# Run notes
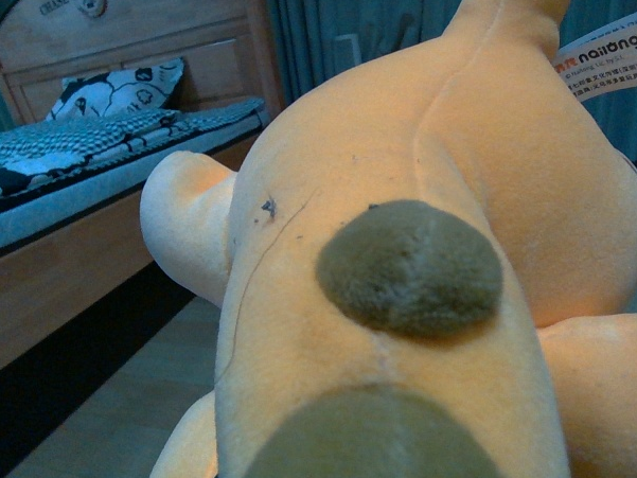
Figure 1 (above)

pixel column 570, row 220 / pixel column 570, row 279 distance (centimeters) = 1.3
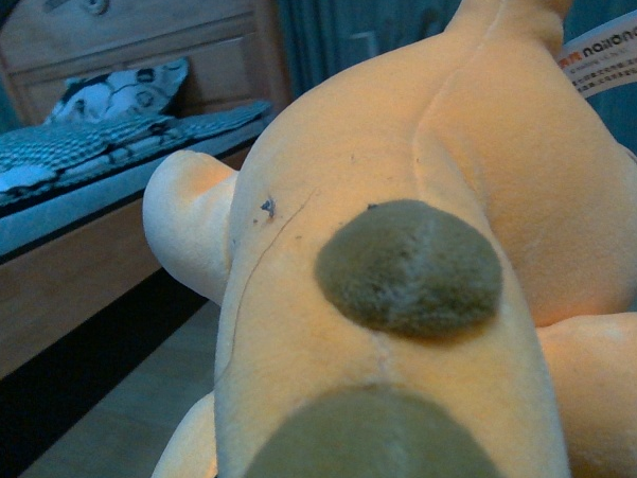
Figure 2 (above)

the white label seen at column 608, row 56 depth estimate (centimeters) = 13.1
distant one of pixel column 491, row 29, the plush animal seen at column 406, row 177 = pixel column 491, row 29
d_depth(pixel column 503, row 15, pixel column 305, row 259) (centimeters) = 4.7
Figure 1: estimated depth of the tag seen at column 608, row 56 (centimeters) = 13.4
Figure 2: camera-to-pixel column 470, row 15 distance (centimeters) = 11.4
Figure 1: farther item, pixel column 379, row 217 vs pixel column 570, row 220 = pixel column 570, row 220
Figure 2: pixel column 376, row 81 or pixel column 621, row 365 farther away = pixel column 376, row 81
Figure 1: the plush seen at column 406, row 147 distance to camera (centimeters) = 7.9
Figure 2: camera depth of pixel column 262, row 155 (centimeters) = 9.9
